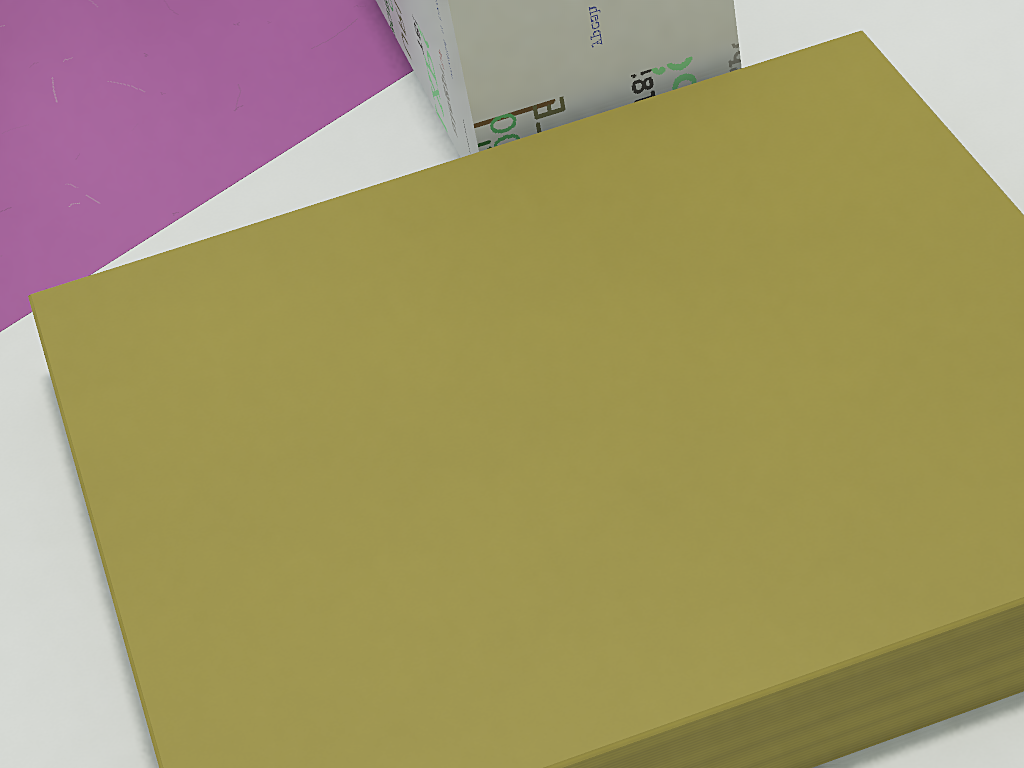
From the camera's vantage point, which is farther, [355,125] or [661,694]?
[355,125]

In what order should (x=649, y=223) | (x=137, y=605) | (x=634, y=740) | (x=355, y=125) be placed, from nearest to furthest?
(x=634, y=740)
(x=137, y=605)
(x=649, y=223)
(x=355, y=125)

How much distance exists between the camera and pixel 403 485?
49.2 centimetres

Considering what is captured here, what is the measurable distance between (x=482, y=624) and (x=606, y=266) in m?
0.107

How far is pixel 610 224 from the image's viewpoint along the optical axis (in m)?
0.548

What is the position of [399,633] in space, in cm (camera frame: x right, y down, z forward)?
(-2.1, 4.7, 46.1)

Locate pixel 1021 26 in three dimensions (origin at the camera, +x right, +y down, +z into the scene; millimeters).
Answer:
(129, -90, 625)

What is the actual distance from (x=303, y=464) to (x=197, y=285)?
0.071 meters

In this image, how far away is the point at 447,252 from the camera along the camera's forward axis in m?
0.549

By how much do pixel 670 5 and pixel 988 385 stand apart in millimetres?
139

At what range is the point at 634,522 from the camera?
18.65 inches

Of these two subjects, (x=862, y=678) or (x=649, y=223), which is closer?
(x=862, y=678)

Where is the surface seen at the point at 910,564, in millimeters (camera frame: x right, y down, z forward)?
(73, 33, 453)

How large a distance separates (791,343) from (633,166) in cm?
7.6

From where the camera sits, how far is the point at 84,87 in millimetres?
675

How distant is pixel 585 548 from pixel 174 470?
9.2cm

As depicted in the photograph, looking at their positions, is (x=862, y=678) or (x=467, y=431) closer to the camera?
(x=862, y=678)

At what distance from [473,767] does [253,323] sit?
144 mm

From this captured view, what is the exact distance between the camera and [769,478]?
18.78 inches

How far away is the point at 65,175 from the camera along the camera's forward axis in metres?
0.643

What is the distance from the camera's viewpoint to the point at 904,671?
444mm

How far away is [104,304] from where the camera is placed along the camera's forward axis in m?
0.555

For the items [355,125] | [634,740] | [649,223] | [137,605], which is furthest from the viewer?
[355,125]
